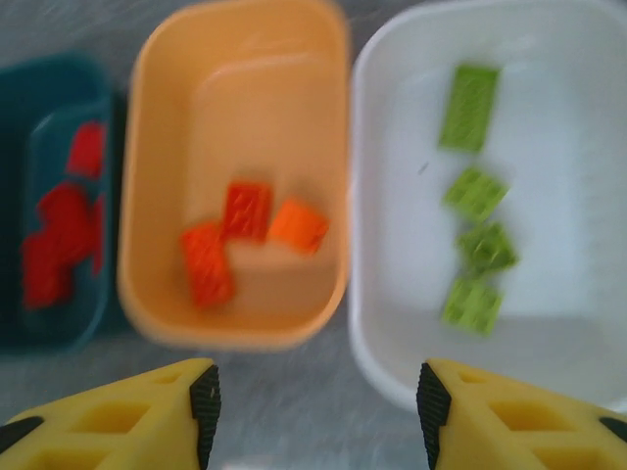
**Question:** Give the straight-line distance between the lime green lego at (x=471, y=100) and the tool tip. No need to be exact.
**Answer:** Estimated at 10 in.

**Question:** Need the left-right offset of the lime green brick at (x=488, y=252) wrt the fingertips. No need to be exact.
**Answer:** For the lime green brick at (x=488, y=252): 4 in to the right.

**Question:** gripper has to go right for the white tub at (x=555, y=144)? Write 1 for yes and 0 for no.
**Answer:** 1

**Question:** depth from camera for the white tub at (x=555, y=144)
No need to be exact.
**Answer:** It's roughly 11 in from the lens.

**Question:** How far in the gripper's pointing direction does the lime green brick at (x=488, y=252) lie beyond the fingertips? No need to be exact.
**Answer:** Something like 6 in.

**Question:** distance from camera to the orange lego at (x=299, y=225)? No need to be exact.
**Answer:** It's about 11 in away.

